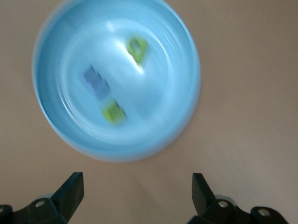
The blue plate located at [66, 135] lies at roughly two hundred twenty-nine millimetres from the camera.
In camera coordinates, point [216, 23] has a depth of two hundred twenty-seven millimetres.
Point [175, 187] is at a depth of two hundred forty-five millimetres.
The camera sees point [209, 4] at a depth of two hundred twenty-six millimetres.
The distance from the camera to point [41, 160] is two hundred sixty millimetres.
